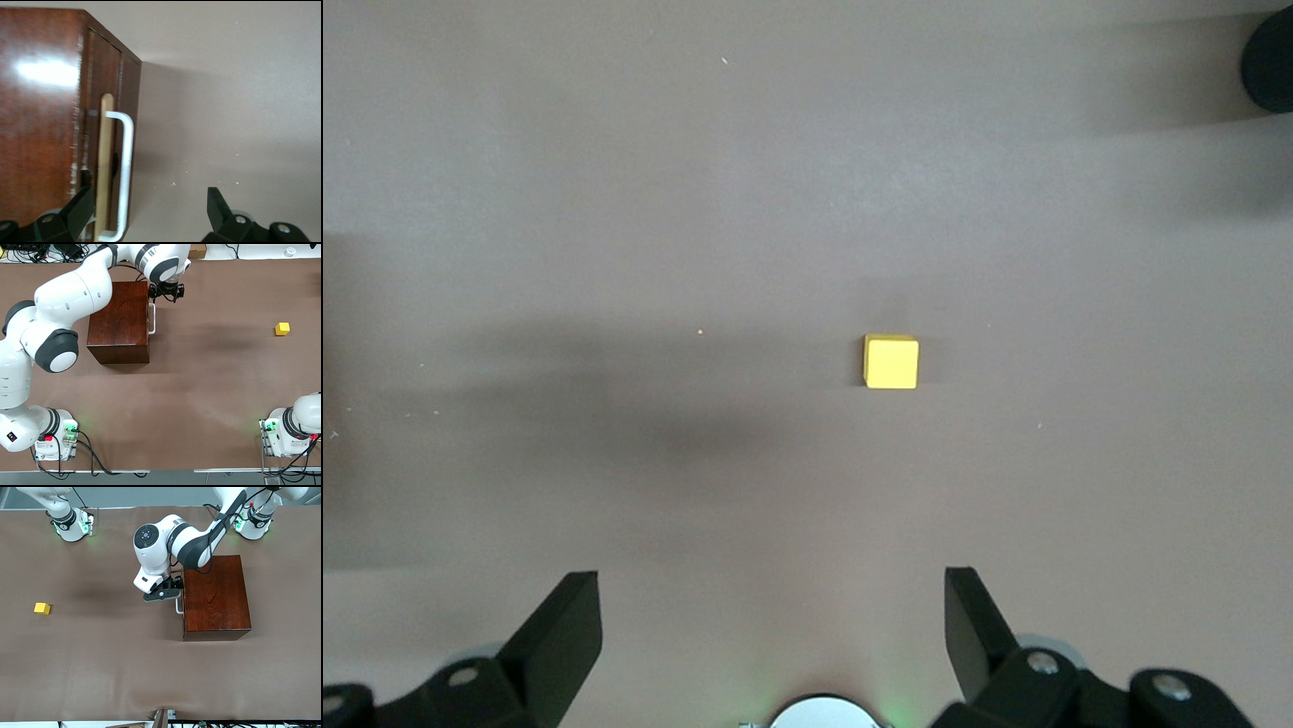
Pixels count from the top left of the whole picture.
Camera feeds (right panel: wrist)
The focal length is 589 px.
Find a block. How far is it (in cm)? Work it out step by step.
Position in the image: (891, 362)
Endpoints: (863, 362), (917, 362)
Span in pixels = 917 - 863 = 54 px
True span ≈ 5.5 cm
Depth = focal length · true span / span in pixels = 589 · 5.5 / 54 = 60.0 cm
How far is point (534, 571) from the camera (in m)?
0.696
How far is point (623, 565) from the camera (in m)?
0.694
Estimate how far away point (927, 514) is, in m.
0.678
